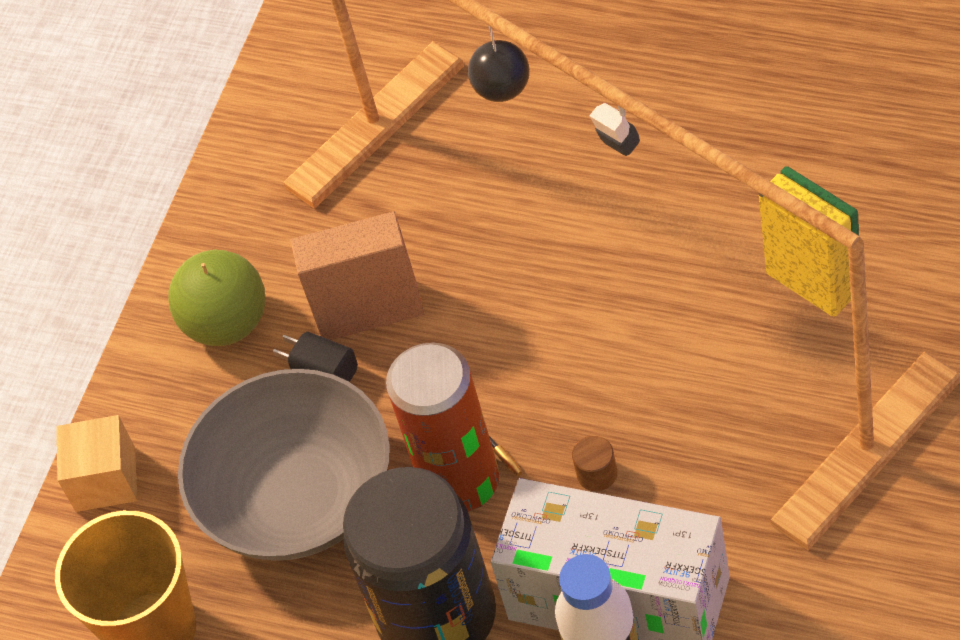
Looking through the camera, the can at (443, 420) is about 5.3 feet away.
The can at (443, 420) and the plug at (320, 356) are 0.6 feet apart.
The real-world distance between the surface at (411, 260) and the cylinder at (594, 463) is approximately 0.8 feet.
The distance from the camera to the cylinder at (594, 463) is 5.6 feet.
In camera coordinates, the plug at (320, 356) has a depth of 5.8 feet.
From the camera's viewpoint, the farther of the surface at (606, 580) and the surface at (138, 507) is the surface at (138, 507).
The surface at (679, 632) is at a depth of 5.3 feet.
